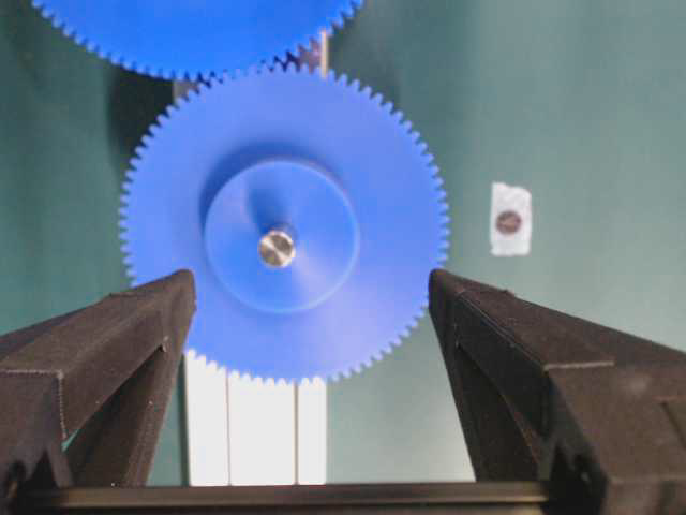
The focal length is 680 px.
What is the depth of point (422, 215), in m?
0.261
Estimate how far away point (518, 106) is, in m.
0.303
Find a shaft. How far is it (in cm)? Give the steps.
Pixel: (276, 247)
Opposite edges: (258, 248), (295, 248)
Size in pixels = 295 - 258 = 37 px
Real size ≈ 1.3 cm
Distance from the camera = focal length × real size / size in pixels = 680 × 1.3 / 37 = 23.9 cm
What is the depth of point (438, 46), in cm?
29.7
